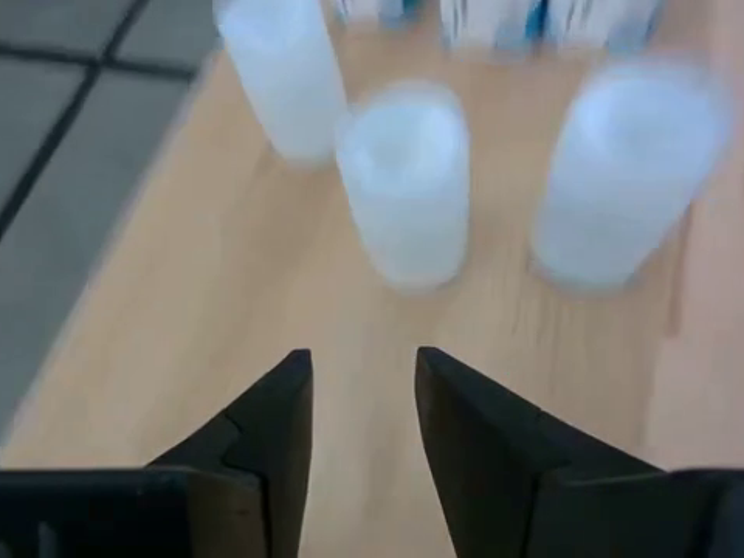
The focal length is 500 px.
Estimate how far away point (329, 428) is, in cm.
15.4
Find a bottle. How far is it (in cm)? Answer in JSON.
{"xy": [275, 33], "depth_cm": 15.1}
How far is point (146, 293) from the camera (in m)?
0.189
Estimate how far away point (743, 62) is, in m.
0.328
